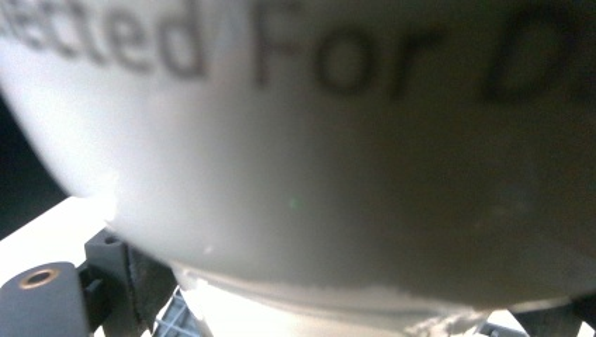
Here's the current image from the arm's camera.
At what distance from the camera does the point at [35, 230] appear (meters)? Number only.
0.373
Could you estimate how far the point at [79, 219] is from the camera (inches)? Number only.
15.2
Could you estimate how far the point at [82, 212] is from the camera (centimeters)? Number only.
39.7
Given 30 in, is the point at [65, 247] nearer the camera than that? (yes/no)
Yes.
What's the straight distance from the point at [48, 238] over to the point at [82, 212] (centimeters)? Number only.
4.6
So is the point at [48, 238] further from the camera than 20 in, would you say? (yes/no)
No.
